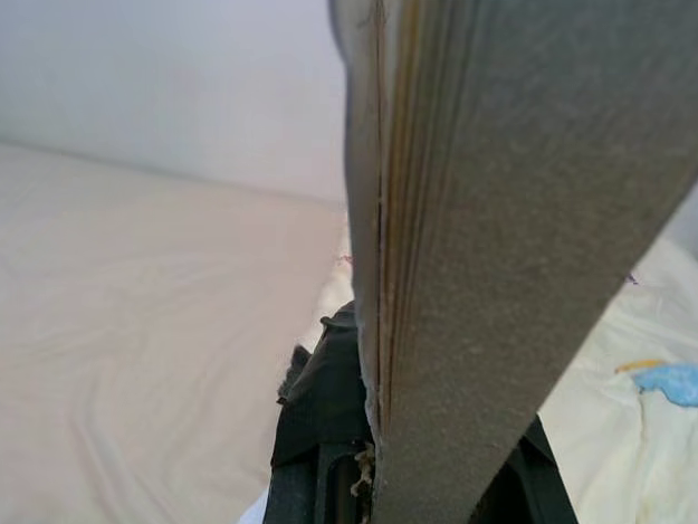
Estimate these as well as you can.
Comparing point (162, 510) and the book at (491, 254), the smaller distance from the camera belongs to the book at (491, 254).
From the camera's viewpoint, the farther of point (141, 426) and point (144, 292) is point (144, 292).
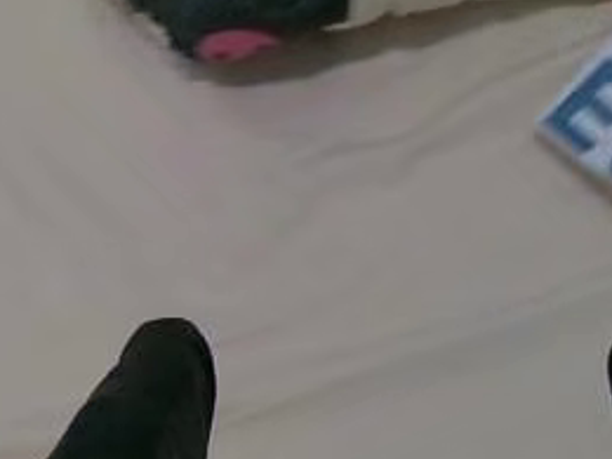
Comparing point (123, 283) and point (363, 429), the smaller distance from the camera belongs to point (363, 429).
From the camera's viewpoint, the farther of point (161, 128) and point (90, 441) is point (161, 128).
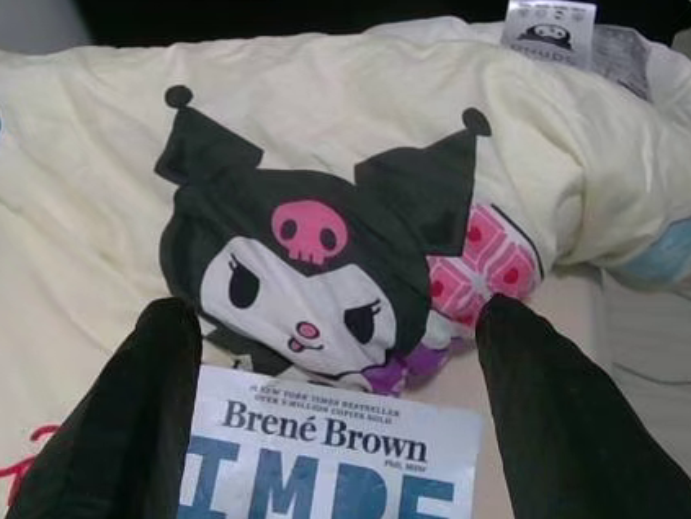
Comparing the book at (324, 490) and point (115, 472), the smaller distance from the camera belongs to point (115, 472).
From the camera's viewpoint, the farther of point (500, 175) and point (659, 242) is point (659, 242).
